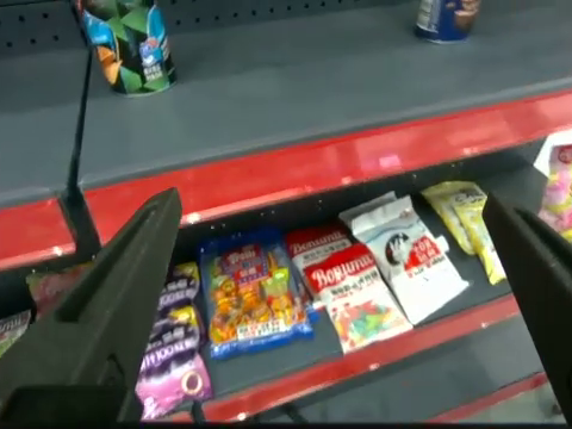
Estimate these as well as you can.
Input: Check if the surface at x=112, y=197 is closer to camera than the surface at x=255, y=250. Return JSON.
Output: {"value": true}
Input: Please report the distance between the lens and the surface at x=358, y=48. In metres, please. Return JSON.
Output: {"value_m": 0.437}
Input: Need the farther of the surface at x=80, y=159 and the surface at x=210, y=76 from the camera. Return JSON.
Output: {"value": "surface at x=210, y=76"}
